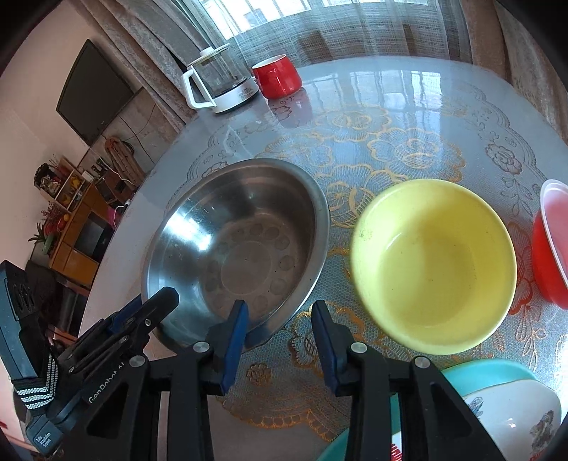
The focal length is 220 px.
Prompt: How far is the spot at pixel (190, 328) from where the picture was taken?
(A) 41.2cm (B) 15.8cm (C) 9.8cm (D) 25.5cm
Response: B

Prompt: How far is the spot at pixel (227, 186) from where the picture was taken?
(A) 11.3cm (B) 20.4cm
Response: B

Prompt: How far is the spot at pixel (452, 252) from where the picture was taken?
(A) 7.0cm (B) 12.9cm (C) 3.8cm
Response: B

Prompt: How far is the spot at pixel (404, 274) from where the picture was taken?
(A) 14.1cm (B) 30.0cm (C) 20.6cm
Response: A

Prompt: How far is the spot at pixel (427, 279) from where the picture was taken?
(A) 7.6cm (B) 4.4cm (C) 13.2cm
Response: C

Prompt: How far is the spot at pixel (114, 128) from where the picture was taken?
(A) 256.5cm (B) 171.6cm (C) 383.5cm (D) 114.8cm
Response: D

